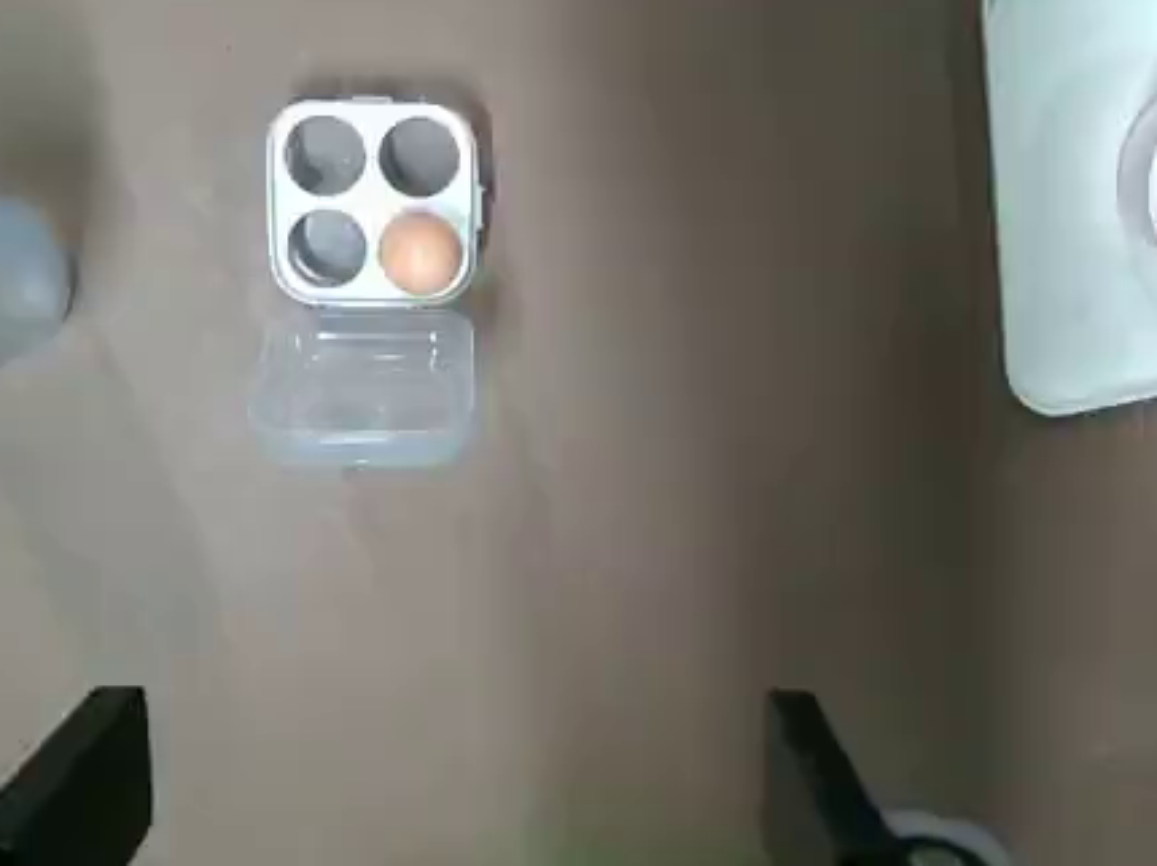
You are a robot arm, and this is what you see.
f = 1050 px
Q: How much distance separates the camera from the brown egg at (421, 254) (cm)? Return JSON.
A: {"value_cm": 52.0}
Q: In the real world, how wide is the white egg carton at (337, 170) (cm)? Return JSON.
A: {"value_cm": 10.6}
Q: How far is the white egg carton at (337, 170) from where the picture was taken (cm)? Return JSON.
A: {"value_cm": 53.7}
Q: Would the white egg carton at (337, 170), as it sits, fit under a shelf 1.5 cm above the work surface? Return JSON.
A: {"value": false}
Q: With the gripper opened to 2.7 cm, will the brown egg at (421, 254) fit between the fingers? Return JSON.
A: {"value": false}
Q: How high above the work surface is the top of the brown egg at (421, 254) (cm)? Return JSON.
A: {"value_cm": 4.4}
